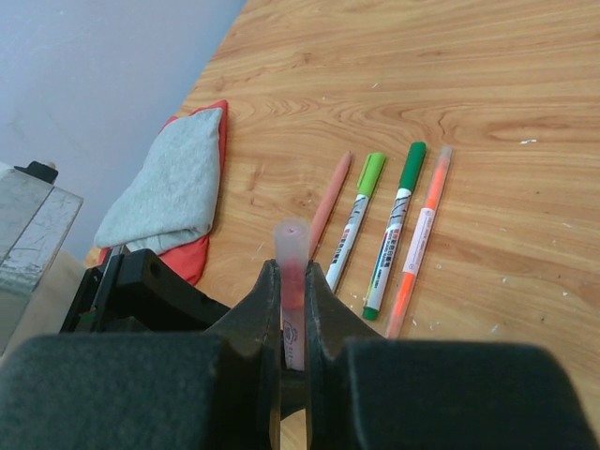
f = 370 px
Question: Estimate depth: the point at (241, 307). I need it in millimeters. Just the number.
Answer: 96

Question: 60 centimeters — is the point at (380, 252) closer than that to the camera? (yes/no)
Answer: yes

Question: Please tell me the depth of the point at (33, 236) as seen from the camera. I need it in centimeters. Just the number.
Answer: 9.9

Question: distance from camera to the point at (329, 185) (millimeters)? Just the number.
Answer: 322

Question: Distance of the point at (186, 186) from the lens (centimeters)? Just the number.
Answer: 43.3

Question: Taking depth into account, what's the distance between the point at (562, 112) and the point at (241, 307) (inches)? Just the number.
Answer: 10.0

